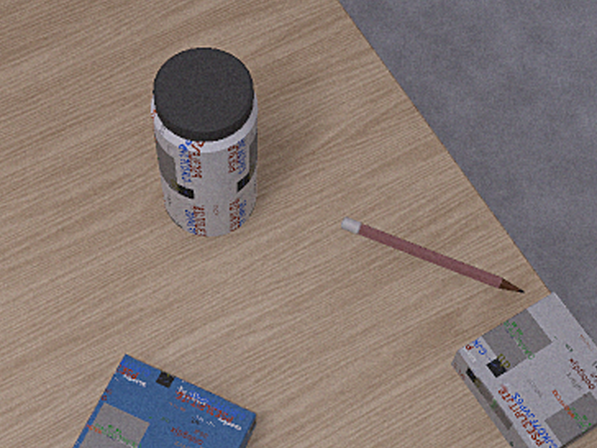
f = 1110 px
What's the depth of the pencil at pixel column 427, row 255 in this frame? Somewhere near 731 mm.
depth of the box at pixel column 542, row 379 I'd say 675 mm.
What's the distance from my viewpoint to the jar at pixel column 205, row 140? It's about 631 mm away.
